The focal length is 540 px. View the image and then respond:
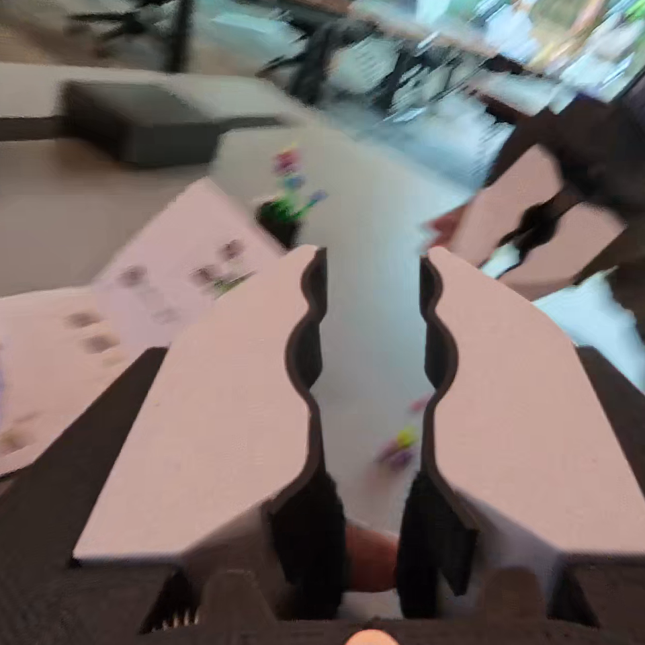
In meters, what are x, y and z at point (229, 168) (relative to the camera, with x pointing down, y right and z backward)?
(-0.175, -0.096, -0.604)

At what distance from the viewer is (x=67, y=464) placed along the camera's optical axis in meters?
0.079

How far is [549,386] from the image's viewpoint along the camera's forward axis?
8.2 cm

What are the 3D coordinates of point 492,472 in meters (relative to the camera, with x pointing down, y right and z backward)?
(0.019, 0.023, -0.071)

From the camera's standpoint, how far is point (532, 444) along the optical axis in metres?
0.074

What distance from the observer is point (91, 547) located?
0.223 ft

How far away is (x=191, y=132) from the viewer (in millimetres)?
552

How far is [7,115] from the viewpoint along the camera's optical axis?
537mm

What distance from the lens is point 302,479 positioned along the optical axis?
0.239ft

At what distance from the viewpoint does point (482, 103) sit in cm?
177.2

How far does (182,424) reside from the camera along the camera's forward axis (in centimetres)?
8.3
